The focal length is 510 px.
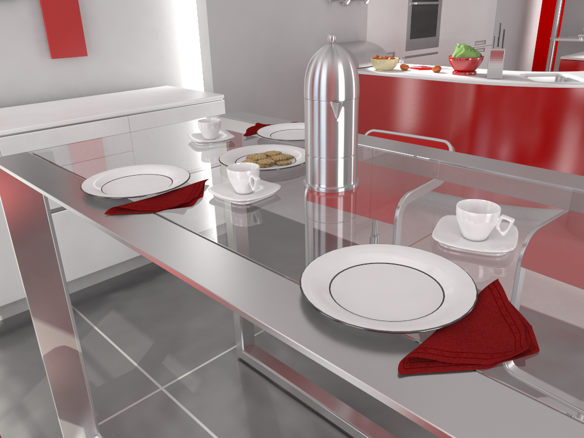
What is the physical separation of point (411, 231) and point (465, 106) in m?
2.72

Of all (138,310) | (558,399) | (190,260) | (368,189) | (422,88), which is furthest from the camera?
(422,88)

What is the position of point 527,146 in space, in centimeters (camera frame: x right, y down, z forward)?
(146, -45, 314)

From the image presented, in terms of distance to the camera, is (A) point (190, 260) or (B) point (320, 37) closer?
(A) point (190, 260)

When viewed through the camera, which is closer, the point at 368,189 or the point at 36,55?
the point at 368,189

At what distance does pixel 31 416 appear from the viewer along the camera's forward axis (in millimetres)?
1816

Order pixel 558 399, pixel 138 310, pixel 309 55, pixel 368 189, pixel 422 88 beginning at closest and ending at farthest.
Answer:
pixel 558 399
pixel 368 189
pixel 138 310
pixel 422 88
pixel 309 55

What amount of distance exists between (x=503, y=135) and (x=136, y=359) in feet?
8.22

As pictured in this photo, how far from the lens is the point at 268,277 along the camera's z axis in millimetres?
677

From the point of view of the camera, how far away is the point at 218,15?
3270 millimetres

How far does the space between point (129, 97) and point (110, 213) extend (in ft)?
7.17

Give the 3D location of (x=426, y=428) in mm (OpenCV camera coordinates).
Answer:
(117, 182, 440)

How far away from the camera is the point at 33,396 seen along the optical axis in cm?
191

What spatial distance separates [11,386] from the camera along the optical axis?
6.44 feet

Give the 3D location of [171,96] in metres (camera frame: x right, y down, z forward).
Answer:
(-0.69, -0.70, 2.89)

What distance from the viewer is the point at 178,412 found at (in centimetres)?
182

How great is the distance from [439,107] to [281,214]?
2796mm

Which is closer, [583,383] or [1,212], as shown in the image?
[583,383]

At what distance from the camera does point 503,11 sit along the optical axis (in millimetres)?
5949

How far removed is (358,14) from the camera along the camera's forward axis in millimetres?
4202

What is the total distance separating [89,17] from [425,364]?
120 inches

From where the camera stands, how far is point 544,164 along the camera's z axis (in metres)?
3.14

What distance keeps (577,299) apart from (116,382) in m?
1.79
